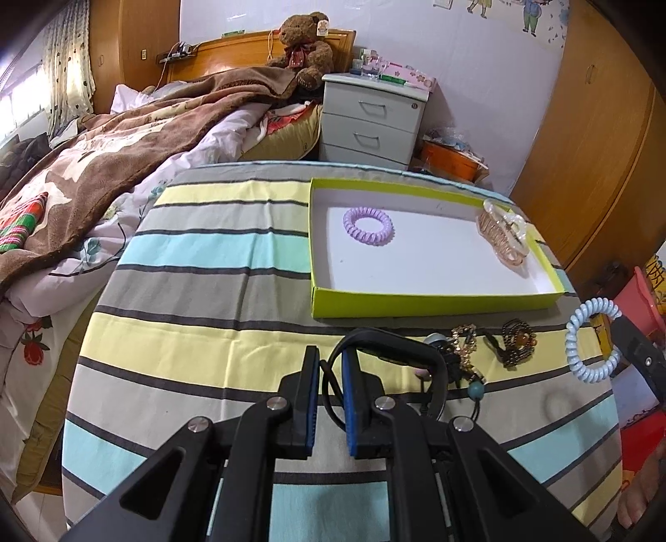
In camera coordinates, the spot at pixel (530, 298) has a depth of 7.4 in.
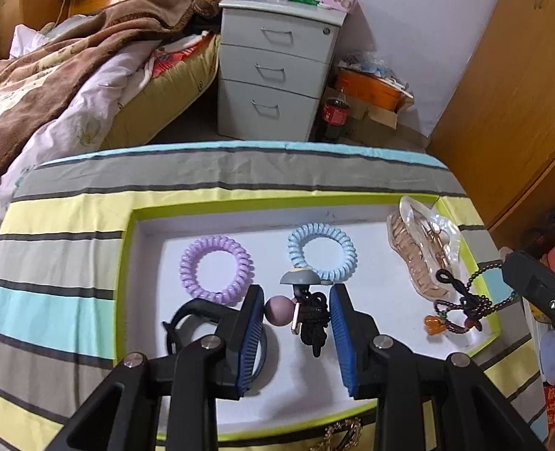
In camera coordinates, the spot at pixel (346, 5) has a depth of 28.9 in.
